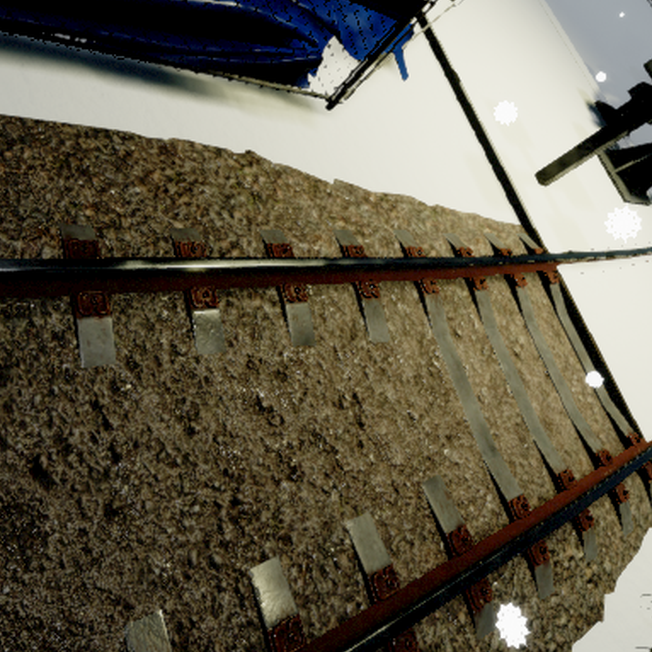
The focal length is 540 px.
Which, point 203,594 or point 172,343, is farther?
point 172,343

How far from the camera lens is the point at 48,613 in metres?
2.30

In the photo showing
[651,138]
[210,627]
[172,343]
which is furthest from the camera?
[651,138]

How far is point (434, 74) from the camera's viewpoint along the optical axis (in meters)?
6.73

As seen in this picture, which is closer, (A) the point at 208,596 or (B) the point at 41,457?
(B) the point at 41,457

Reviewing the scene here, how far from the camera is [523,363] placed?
17.0 feet

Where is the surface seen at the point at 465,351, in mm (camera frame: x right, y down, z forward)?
(1172, 185, 4700)

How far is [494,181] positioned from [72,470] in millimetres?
5613

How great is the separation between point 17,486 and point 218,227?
186 cm

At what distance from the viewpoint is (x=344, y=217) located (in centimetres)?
443

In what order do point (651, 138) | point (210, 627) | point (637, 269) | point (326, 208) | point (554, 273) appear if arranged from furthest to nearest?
point (651, 138)
point (637, 269)
point (554, 273)
point (326, 208)
point (210, 627)

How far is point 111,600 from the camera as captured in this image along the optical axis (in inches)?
96.5

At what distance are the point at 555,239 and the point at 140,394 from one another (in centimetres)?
534

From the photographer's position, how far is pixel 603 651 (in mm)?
4377

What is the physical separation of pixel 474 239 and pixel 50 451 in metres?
4.34

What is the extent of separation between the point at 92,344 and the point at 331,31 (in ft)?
14.2

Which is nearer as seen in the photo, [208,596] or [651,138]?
[208,596]

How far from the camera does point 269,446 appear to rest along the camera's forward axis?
319cm

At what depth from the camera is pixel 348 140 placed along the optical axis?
501 cm

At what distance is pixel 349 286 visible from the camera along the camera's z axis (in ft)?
13.4

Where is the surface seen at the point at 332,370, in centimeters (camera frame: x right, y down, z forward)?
(4, 27, 370)

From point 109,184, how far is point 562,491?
13.6 feet

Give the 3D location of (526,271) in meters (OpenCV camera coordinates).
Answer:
(2.10, -0.60, 5.76)
